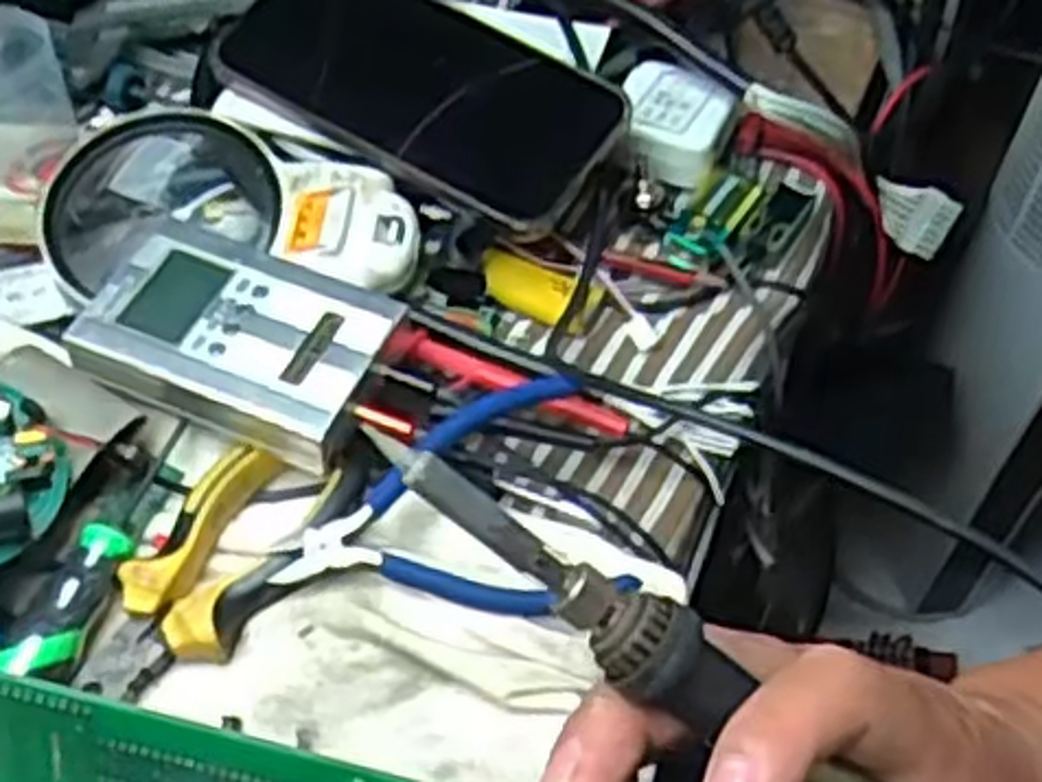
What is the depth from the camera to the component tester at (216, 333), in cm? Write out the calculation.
Edge pixels: (88, 300), (356, 414)
Physical size across the view ≈ 10.5 cm
Apparent size = sqrt((356 - 88)^2 + (414 - 300)^2) = 291 px
Focal length ≈ 1330 px
Depth = focal length * physical size / apparent size = 1330 * 10.5 / 291 = 48.0 cm
